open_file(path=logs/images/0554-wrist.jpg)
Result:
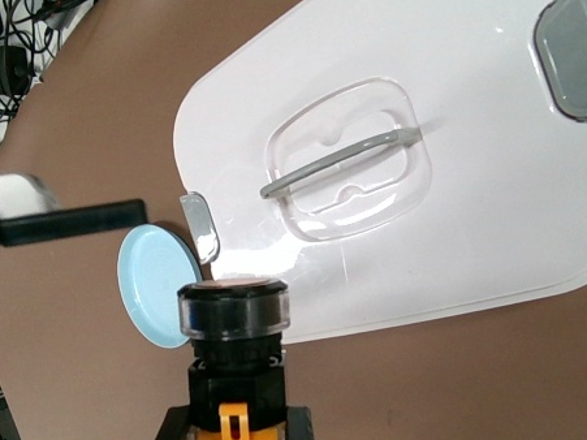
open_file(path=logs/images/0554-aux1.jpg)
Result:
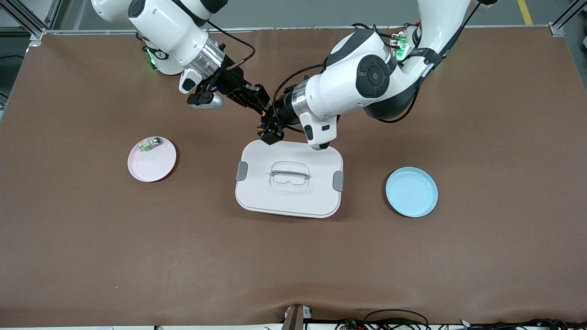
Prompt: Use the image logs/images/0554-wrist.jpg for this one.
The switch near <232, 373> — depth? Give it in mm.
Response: 143 millimeters

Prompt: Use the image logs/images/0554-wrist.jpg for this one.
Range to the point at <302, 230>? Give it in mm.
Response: 389 millimeters

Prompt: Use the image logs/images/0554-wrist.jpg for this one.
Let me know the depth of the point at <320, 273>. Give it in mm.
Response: 382 millimeters

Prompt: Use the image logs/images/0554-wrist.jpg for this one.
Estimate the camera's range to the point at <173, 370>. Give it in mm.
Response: 765 millimeters

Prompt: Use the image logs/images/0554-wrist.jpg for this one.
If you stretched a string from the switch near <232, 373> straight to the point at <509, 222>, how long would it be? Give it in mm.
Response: 217 millimeters

